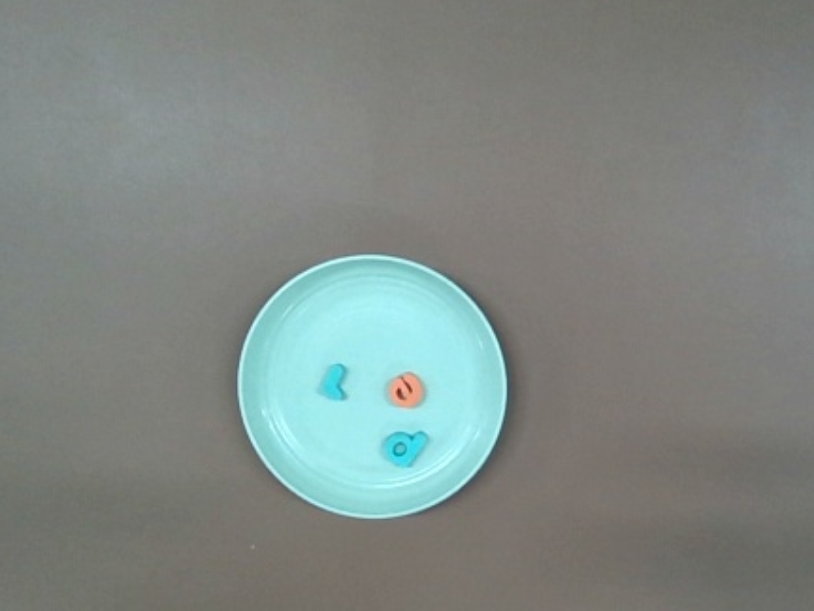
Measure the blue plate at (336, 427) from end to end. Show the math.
Physical size ≈ 19.8 cm
Edges: (238, 386), (505, 386)
Size in the image = 505 − 238 = 267 px
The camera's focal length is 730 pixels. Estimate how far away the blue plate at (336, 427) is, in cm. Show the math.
Distance from the camera = focal length × physical size ÷ size in the image = 730 × 19.8 ÷ 267 = 54.1 cm
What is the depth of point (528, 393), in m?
0.566
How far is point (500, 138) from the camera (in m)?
0.536
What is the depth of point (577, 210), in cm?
54.4
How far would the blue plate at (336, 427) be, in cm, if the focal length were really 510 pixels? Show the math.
Distance from the camera = focal length × physical size ÷ size in the image = 510 × 19.8 ÷ 267 = 37.8 cm
